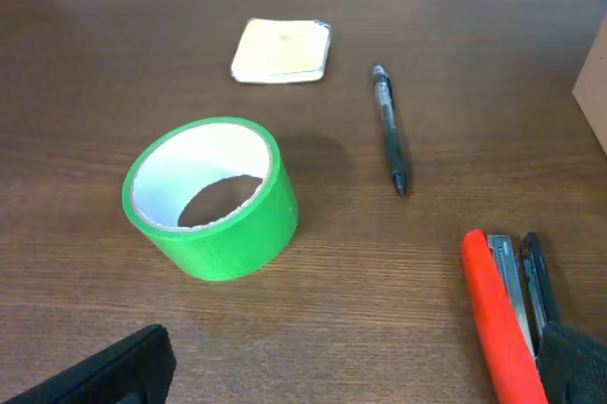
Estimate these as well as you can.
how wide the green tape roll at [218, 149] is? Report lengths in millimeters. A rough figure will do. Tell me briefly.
About 99mm, judging by the image.
